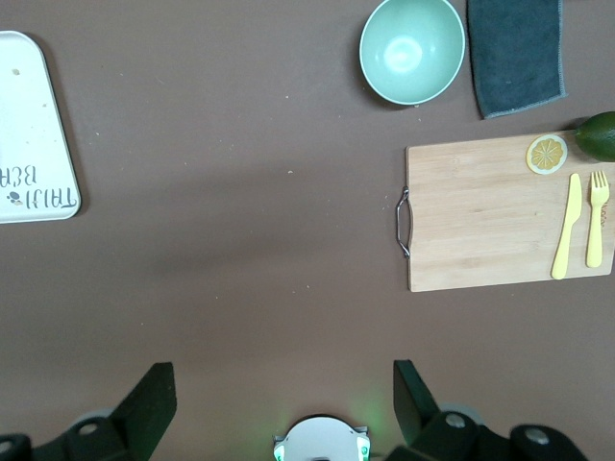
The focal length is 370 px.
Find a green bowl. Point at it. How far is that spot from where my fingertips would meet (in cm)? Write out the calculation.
Where the fingertips would meet: at (285, 367), depth ≈ 16.4 cm
Green bowl: at (413, 38), depth ≈ 49.7 cm
Forward = object depth - fingertip depth = 49.7 - 16.4 = 33.3 cm
Right of the fingertips ≈ 15.1 cm
Down from the fingertips ≈ -32.0 cm
Straight-line distance = √(forward² + right² + down²) = √(33.3² + 15.1² + (-32.0)²) = 48.6 cm
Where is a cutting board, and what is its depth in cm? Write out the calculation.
Position in the image: (487, 216)
Edges: (506, 137), (515, 282)
Span in pixels = √((515 - 506)² + (282 - 137)²) = 145 px
True span ≈ 23.5 cm
Distance = focal length × true span / span in pixels = 370 × 23.5 / 145 = 60.0 cm
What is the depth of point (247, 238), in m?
0.60
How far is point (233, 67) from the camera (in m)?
0.52
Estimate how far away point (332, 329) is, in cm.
64.6
